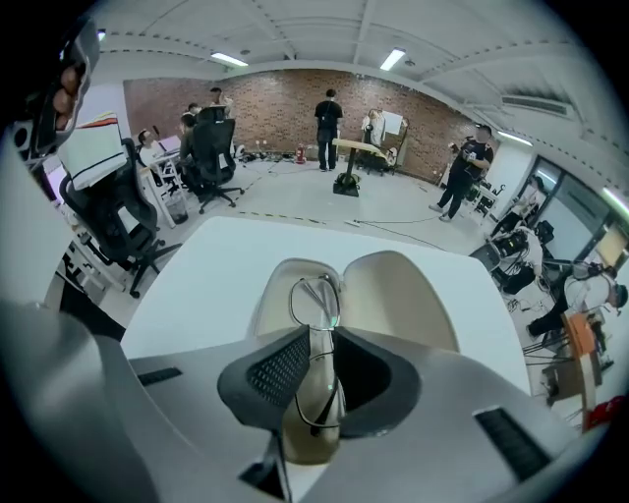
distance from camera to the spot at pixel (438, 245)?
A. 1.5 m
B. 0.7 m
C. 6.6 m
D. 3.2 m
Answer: A. 1.5 m
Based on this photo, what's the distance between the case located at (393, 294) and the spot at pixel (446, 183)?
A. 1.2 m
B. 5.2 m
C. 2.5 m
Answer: B. 5.2 m
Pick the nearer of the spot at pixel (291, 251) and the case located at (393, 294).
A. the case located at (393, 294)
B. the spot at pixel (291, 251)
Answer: A. the case located at (393, 294)
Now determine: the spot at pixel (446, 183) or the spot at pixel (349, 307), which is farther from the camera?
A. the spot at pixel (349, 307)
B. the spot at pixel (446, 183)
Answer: B. the spot at pixel (446, 183)
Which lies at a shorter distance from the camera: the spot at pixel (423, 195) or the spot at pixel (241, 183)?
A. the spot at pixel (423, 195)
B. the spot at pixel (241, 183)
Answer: B. the spot at pixel (241, 183)
